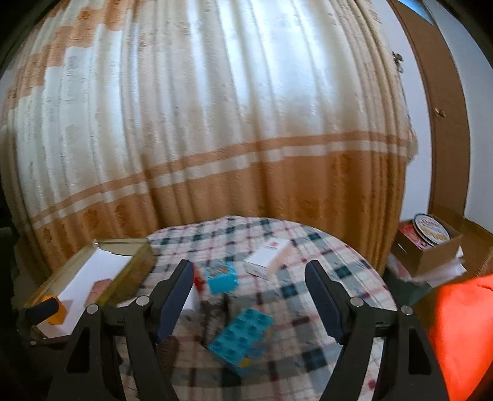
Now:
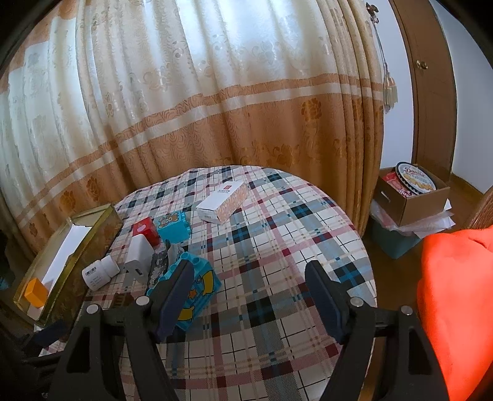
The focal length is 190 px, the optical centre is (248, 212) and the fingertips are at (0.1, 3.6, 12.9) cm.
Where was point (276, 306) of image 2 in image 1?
[328, 355]
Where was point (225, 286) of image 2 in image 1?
[279, 337]
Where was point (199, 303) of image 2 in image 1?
[256, 352]
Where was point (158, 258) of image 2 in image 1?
[213, 309]
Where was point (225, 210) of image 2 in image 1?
[272, 266]
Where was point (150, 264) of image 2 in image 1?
[201, 312]
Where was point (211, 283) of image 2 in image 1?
[266, 333]
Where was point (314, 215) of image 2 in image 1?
[353, 276]
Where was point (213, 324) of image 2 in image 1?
[271, 370]
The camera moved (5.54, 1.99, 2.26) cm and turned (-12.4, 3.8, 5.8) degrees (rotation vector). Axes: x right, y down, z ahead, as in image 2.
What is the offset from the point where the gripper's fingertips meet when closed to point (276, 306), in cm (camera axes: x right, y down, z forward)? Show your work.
Match in image 1: (328, 355)
Lens distortion: too large to triangulate
Depth ≈ 14.1 cm
Right of the camera ≈ 2.3 cm
Down from the camera ≈ 7.7 cm
From the fingertips = (right, down, depth) − fingertips = (2.3, 7.7, 14.1) − (0.1, 3.6, 12.9) = (2.2, 4.1, 1.2) cm
Would closing now pinch that exact spot? no
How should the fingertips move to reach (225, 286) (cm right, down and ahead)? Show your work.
Match in image 1: (279, 337)
Lens distortion: too large to triangulate
Depth ≈ 17.4 cm
Right of the camera ≈ -2.3 cm
Down from the camera ≈ 7.2 cm
From the fingertips = (right, down, depth) − fingertips = (-2.3, 7.2, 17.4) − (0.1, 3.6, 12.9) = (-2.4, 3.6, 4.5) cm
Would closing now pinch that exact spot? no
